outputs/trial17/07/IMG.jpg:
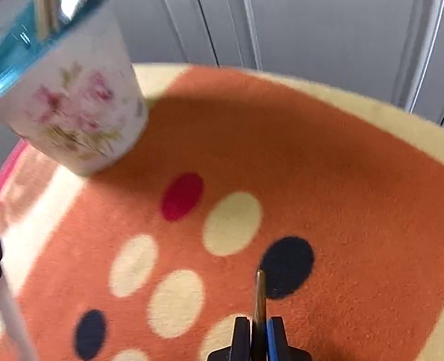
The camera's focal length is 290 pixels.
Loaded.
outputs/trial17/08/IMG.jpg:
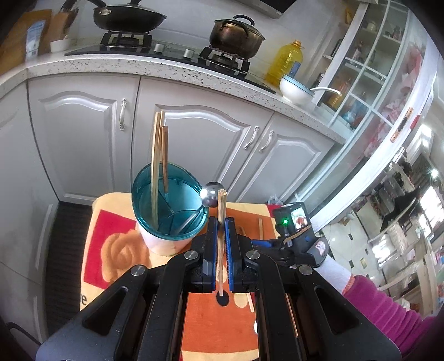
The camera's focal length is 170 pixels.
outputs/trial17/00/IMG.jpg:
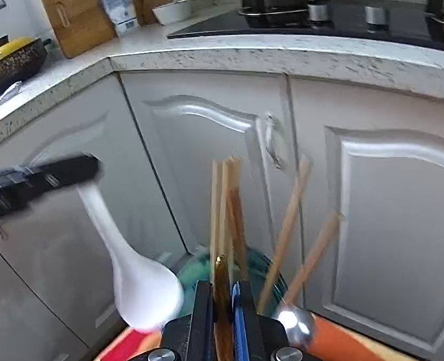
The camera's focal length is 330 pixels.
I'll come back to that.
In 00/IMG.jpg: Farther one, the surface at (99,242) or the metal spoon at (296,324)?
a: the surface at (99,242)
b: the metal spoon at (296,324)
a
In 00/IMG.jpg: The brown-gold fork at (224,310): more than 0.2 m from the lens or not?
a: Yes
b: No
b
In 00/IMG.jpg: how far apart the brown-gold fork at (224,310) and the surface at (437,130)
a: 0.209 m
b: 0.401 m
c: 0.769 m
b
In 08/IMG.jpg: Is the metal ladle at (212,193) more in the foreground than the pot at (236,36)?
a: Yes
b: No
a
